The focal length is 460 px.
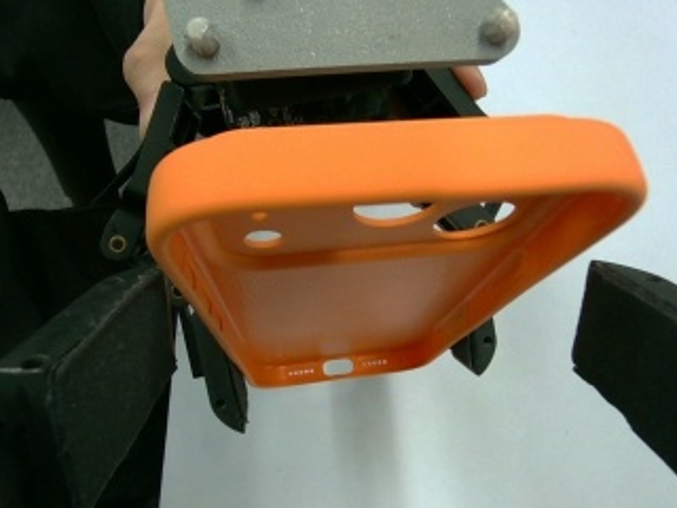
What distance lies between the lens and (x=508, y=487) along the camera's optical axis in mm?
214

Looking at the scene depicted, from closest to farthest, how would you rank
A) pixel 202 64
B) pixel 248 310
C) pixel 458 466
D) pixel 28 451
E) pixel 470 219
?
pixel 28 451 < pixel 202 64 < pixel 248 310 < pixel 470 219 < pixel 458 466

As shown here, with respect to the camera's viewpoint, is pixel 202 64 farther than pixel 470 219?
No

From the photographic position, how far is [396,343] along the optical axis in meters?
0.17

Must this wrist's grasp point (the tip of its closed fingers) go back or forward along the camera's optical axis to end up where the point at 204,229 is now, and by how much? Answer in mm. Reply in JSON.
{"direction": "back", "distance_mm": 32}

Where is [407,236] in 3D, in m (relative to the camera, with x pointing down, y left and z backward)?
(-0.004, -0.014, -0.096)

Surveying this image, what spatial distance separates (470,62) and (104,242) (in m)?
0.11

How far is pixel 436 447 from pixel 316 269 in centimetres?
16.0

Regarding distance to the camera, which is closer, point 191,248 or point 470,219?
point 191,248

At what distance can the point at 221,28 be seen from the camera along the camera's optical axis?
7.7 centimetres

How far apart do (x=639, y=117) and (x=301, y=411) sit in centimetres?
32.3

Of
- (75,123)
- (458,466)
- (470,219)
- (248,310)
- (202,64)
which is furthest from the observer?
(75,123)

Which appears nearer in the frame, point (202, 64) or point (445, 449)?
point (202, 64)

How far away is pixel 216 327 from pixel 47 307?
247 millimetres

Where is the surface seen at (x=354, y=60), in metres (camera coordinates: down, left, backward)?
(-0.034, -0.003, -0.080)

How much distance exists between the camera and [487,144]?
0.198 ft

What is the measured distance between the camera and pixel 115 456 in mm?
71

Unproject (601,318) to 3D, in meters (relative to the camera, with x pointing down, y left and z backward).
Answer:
(0.012, -0.050, -0.088)

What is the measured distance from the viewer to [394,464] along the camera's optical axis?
218 millimetres

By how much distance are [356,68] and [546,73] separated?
0.34m

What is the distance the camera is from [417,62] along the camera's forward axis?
3.23 inches

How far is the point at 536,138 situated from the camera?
6.1cm

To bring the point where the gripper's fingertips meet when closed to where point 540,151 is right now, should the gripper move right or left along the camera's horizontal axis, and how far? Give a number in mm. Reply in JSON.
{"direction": "right", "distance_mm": 19}

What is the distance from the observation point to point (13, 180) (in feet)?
3.66

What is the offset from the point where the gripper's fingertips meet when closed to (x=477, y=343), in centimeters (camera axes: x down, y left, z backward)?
(2.2, -3.7, -3.5)

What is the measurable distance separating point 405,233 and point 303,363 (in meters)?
0.10

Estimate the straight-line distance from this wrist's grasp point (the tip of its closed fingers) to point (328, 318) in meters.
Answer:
0.03
